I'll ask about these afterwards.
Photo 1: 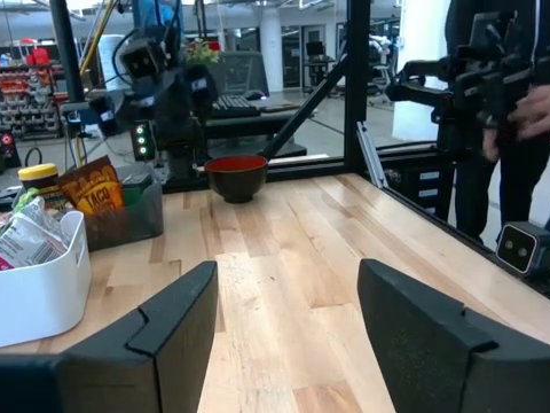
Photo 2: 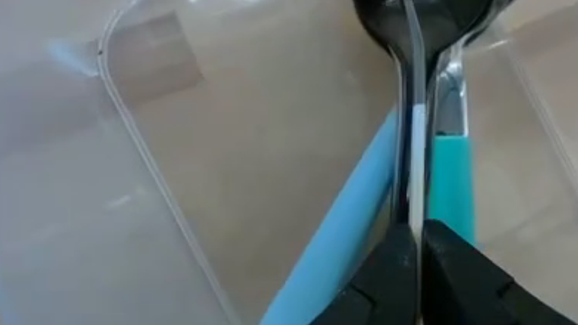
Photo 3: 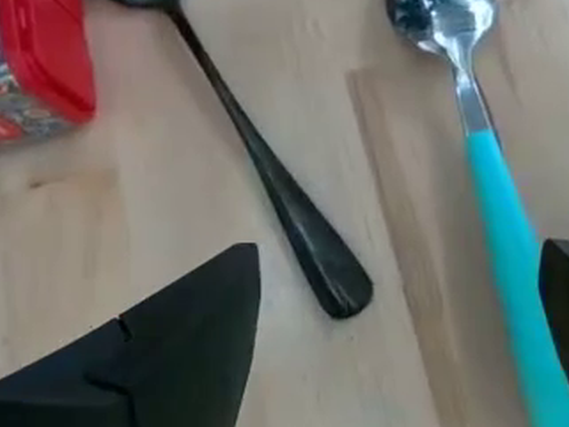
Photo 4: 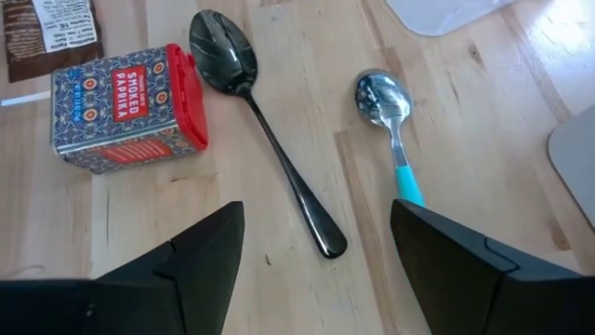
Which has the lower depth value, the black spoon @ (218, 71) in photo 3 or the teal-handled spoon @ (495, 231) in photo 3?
Pretty sure it's the teal-handled spoon.
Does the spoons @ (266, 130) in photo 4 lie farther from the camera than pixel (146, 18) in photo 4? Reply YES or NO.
NO
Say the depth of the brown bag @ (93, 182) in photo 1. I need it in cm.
Looks like 49.4cm.
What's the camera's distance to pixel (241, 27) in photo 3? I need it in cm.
21.9cm, roughly.
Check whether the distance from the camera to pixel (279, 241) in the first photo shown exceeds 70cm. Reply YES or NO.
NO
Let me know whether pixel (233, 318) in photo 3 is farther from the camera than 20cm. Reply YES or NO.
NO
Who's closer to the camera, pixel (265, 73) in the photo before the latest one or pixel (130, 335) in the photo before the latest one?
The closer one is pixel (130, 335) in the photo before the latest one.
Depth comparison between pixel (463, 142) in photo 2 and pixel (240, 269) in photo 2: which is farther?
The farther one is pixel (240, 269) in photo 2.
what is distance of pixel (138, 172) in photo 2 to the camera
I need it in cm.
Estimated at 14.6cm.
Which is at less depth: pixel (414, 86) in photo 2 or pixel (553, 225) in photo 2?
I'd say pixel (414, 86) in photo 2.
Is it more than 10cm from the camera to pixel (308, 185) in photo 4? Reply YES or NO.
YES
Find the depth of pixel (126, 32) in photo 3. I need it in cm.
Somewhere near 22.6cm.
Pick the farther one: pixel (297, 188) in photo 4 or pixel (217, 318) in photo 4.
Pixel (297, 188) in photo 4 is more distant.
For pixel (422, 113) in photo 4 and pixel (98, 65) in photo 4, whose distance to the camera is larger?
It's pixel (422, 113) in photo 4.
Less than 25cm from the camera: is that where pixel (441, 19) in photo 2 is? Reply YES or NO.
YES
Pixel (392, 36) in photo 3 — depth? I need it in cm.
I'd estimate 20.9cm.
